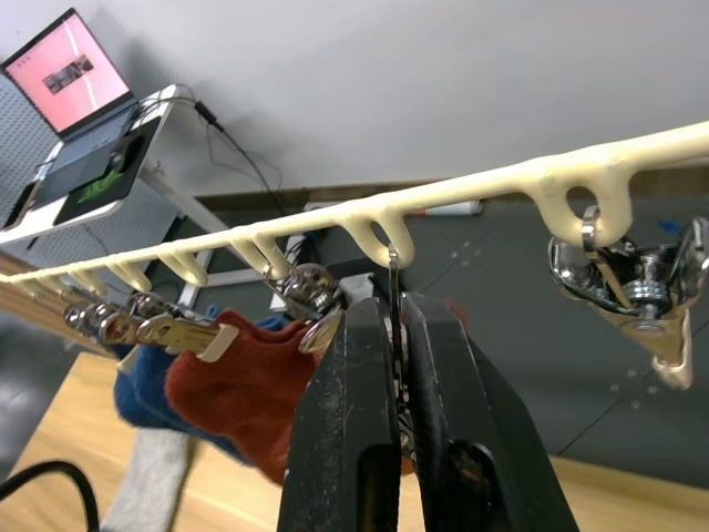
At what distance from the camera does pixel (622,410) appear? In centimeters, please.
Approx. 84.3 centimeters
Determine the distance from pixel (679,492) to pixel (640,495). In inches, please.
Approx. 0.8 inches
